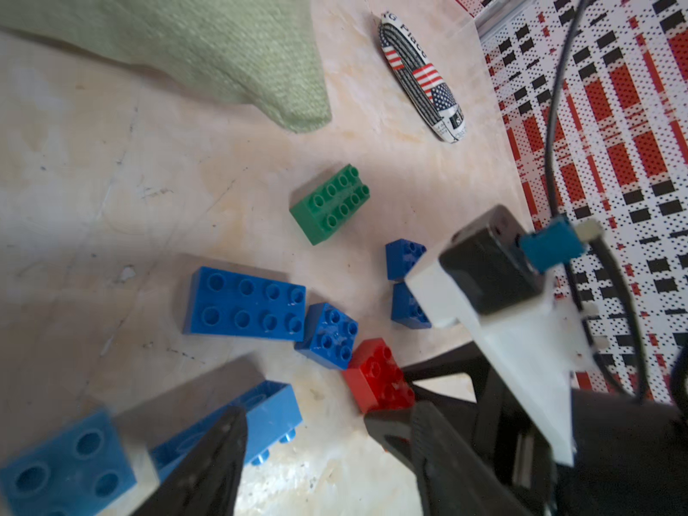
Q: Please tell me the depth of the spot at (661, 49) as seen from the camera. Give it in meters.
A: It's 0.477 m away.
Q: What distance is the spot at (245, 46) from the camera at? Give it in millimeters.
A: Depth: 94 mm.
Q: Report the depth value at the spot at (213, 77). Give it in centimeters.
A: It's about 10.2 cm away.
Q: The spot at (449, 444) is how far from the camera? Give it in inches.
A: Estimated at 3.0 in.
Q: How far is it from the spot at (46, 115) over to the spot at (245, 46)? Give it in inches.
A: About 4.6 in apart.
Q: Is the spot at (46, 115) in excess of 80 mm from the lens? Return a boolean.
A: True
